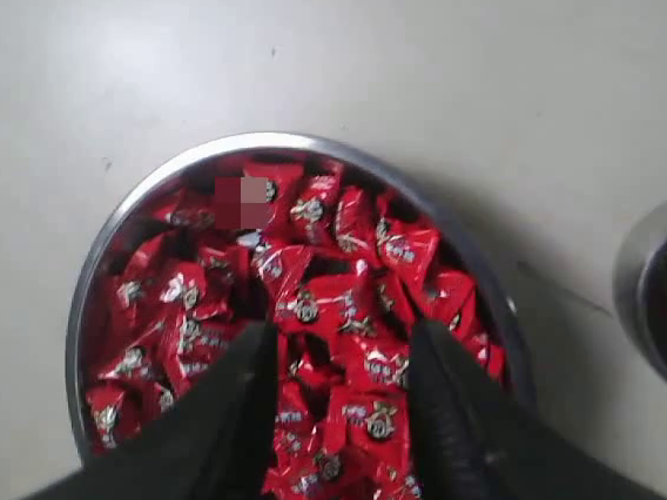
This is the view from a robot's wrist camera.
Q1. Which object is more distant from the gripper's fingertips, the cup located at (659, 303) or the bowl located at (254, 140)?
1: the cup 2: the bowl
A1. 2: the bowl

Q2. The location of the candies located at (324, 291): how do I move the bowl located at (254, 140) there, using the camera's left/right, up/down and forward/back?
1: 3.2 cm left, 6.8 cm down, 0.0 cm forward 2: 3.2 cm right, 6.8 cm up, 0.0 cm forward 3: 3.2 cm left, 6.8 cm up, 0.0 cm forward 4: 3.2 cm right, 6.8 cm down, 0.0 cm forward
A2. 4: 3.2 cm right, 6.8 cm down, 0.0 cm forward

